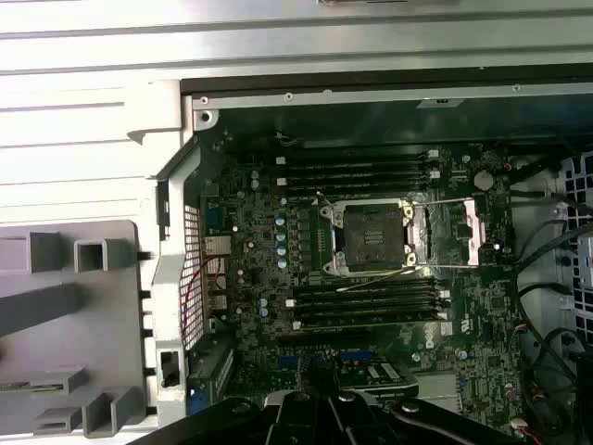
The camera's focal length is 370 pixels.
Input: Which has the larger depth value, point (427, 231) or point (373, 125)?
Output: point (427, 231)
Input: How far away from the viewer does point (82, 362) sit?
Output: approximately 36.9 centimeters
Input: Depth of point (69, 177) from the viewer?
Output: approximately 38.0 centimeters
